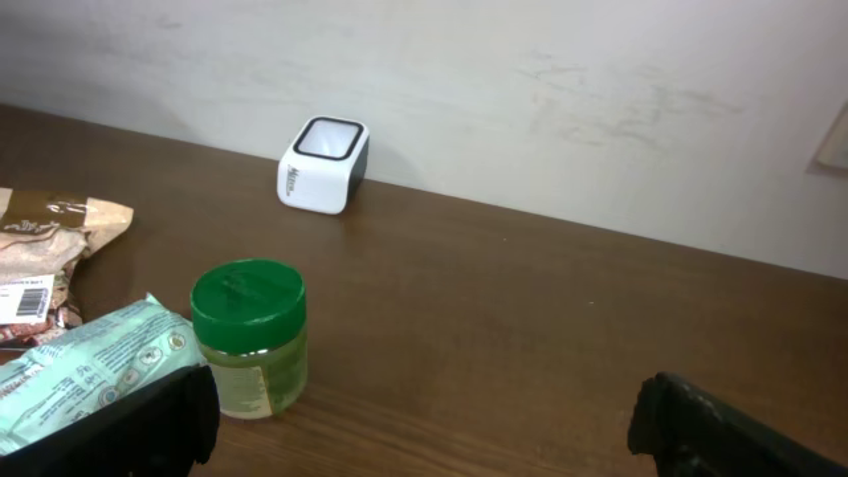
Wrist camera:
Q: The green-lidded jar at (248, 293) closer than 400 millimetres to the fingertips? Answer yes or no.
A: Yes.
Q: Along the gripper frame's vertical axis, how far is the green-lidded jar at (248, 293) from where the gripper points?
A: 67 millimetres down.
